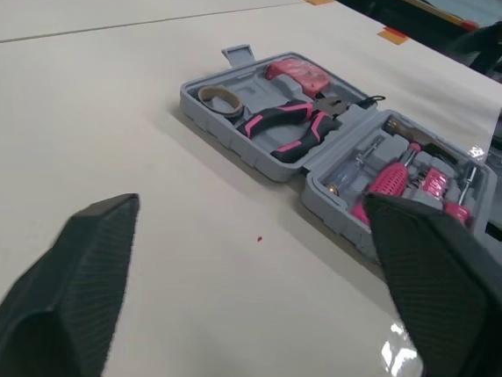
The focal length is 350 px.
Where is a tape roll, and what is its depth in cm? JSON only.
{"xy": [208, 93], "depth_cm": 28.7}
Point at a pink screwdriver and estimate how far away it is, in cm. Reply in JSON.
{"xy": [391, 181], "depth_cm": 26.5}
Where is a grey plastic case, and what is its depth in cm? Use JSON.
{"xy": [259, 93], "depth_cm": 32.4}
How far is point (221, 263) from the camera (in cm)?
19.1
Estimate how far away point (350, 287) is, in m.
0.20
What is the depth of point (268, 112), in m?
0.28
